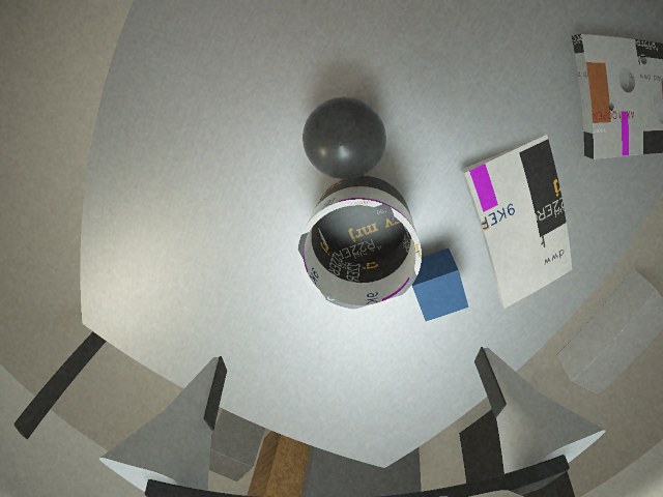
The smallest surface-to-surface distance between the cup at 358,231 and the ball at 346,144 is 0.5cm.
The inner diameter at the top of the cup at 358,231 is 7.4cm.
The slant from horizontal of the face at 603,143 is 0°.
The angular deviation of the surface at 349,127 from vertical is 67°.
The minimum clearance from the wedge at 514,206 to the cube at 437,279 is 3.2cm.
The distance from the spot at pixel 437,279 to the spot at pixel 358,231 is 7.5cm.
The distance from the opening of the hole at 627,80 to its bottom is 0.9cm.
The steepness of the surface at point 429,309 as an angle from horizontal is 0°.
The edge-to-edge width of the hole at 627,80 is 2.2cm.
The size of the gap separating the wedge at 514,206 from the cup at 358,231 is 5.1cm.
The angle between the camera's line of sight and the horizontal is 63°.
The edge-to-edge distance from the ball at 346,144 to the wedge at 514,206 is 6.6cm.
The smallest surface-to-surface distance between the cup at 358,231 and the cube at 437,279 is 1.4cm.
